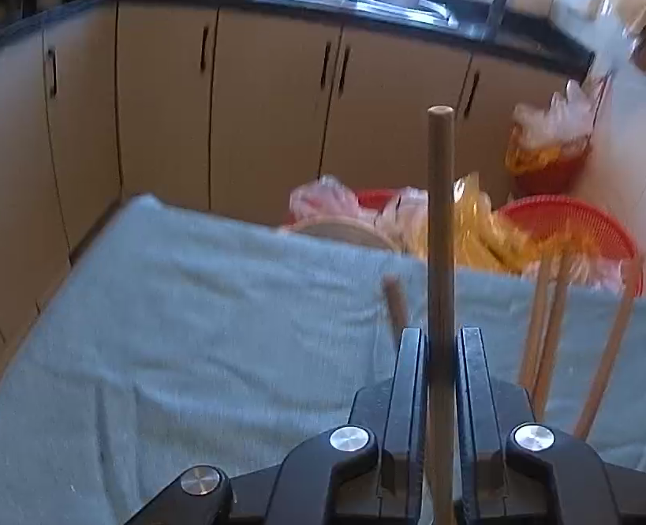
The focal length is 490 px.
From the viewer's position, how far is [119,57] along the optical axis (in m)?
1.36

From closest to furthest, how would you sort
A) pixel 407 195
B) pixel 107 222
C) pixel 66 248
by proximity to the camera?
1. pixel 407 195
2. pixel 66 248
3. pixel 107 222

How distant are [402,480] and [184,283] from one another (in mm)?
383

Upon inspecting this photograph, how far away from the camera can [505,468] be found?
72mm

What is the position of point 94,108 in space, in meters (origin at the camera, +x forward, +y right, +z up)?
(1.338, -0.736, 0.443)

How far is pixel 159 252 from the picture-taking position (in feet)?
1.51

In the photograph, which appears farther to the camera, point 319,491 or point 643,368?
point 643,368

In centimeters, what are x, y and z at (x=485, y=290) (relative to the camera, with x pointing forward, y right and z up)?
(47.3, 16.4, -3.0)

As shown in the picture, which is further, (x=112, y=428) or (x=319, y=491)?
(x=112, y=428)

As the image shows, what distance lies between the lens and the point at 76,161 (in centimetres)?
132.1

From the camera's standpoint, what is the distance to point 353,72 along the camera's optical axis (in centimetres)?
129.2

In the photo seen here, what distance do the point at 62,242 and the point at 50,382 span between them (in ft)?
3.90

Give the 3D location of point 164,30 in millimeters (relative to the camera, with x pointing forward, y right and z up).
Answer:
(1290, -513, 666)

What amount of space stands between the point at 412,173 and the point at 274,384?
1.19 m

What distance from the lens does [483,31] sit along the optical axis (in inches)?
50.91

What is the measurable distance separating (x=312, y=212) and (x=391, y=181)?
26.87 inches

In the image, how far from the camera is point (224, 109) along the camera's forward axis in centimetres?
142.3

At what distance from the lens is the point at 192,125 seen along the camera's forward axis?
1475mm

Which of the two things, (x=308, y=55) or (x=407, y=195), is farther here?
(x=308, y=55)

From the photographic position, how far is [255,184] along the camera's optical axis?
157.2 centimetres

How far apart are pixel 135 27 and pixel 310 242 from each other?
119.7cm

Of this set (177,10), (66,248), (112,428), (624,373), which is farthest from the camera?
(66,248)

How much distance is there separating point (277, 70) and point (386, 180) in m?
0.48
